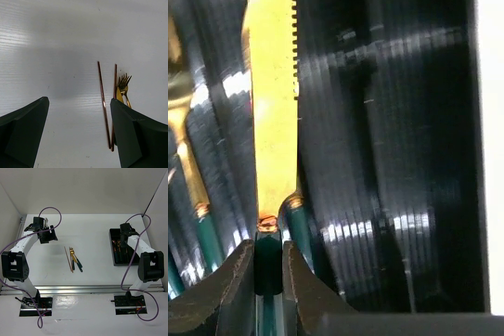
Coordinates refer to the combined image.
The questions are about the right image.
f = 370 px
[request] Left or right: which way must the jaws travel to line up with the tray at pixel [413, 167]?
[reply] Right.
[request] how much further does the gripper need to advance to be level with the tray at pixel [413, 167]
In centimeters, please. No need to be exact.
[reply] 9 cm.
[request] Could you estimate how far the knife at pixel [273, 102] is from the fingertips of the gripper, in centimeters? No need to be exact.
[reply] 6 cm.
